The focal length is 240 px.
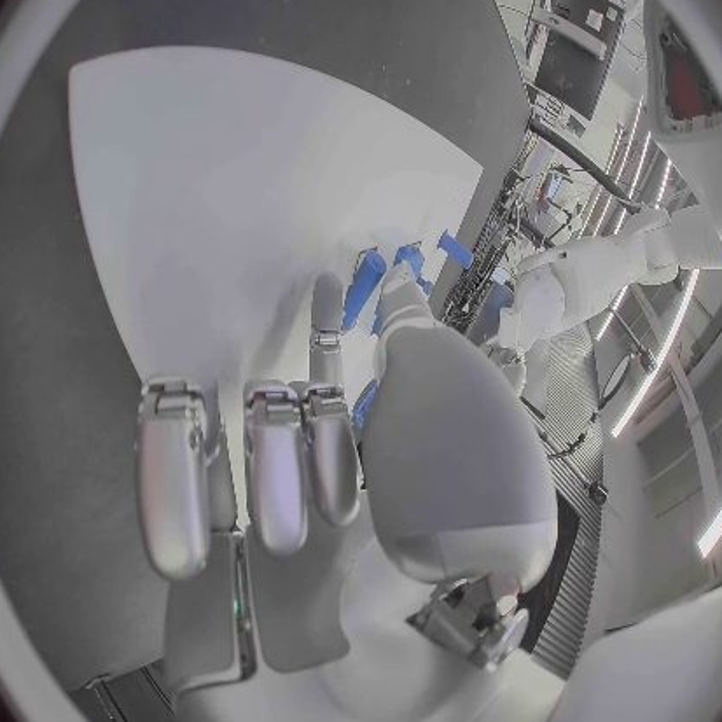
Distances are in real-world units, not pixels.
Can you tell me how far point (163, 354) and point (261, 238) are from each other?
0.06m

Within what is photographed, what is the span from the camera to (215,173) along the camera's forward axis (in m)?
0.06

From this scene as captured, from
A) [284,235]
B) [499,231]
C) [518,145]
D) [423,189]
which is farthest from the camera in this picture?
[499,231]

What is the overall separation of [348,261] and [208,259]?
0.09 metres

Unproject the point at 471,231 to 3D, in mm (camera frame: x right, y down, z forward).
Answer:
(229, -216, 432)

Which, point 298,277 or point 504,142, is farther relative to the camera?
point 504,142

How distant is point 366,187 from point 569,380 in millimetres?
2702

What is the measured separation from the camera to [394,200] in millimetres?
148

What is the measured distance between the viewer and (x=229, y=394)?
12.2 centimetres

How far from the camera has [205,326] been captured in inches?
3.43

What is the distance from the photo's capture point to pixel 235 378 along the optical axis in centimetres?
12.0

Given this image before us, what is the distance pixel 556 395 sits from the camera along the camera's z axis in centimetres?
167.9

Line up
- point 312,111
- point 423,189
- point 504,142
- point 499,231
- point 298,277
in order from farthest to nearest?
point 499,231 > point 504,142 > point 423,189 > point 298,277 > point 312,111

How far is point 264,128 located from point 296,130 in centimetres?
1.4

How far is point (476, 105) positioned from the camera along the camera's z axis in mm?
161

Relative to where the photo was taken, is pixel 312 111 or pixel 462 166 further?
pixel 462 166

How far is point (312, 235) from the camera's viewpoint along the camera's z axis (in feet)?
0.36

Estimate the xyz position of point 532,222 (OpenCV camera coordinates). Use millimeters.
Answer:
(841, -542, 899)

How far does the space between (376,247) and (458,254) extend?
120 mm

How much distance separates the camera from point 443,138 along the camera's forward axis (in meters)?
0.15

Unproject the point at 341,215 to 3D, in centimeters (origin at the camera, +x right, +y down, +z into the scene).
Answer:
(-1.1, -6.3, 11.8)
